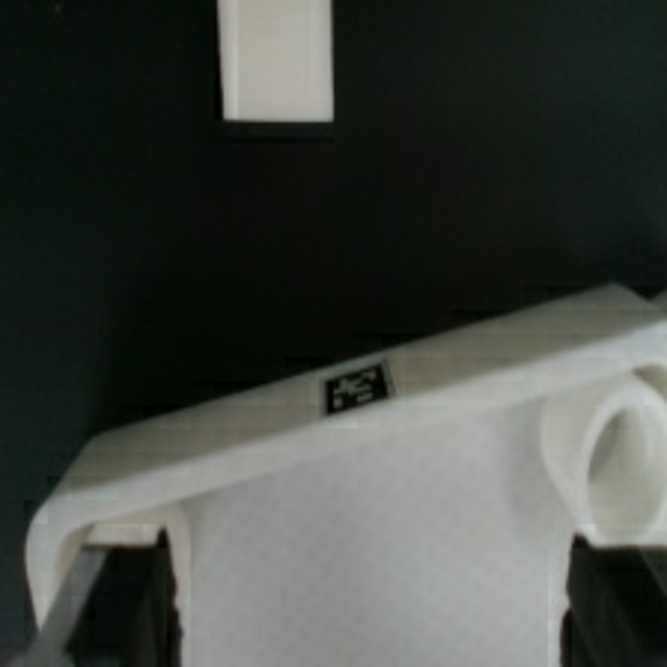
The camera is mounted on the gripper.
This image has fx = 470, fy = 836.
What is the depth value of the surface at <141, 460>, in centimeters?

14.9 cm

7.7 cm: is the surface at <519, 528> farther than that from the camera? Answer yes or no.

yes

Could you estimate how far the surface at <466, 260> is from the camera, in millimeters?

166 mm

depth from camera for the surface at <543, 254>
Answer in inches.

6.5 in

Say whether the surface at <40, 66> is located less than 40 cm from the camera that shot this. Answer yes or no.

yes

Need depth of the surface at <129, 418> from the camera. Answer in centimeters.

17.0 cm

